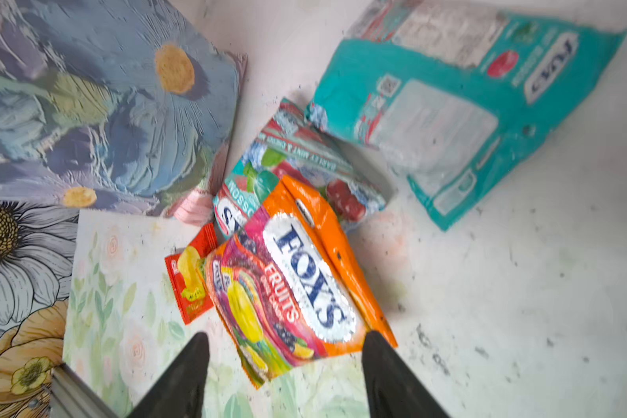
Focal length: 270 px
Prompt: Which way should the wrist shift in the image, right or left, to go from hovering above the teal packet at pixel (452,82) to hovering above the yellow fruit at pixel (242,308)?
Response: left

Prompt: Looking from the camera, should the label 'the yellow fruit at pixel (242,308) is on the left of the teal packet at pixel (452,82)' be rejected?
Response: no

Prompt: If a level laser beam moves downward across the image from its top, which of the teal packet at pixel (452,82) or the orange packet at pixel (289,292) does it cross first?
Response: the teal packet

